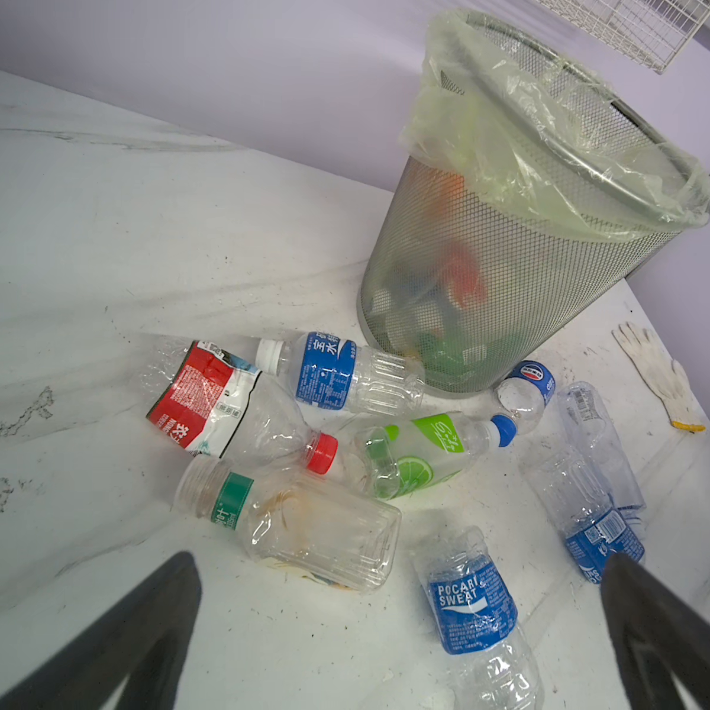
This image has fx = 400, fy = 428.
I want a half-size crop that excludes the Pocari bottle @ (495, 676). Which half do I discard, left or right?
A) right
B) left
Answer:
A) right
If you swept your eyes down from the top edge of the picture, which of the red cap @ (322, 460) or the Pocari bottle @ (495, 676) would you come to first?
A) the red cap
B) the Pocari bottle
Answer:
A) the red cap
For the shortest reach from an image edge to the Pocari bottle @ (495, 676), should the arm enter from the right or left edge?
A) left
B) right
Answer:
B) right
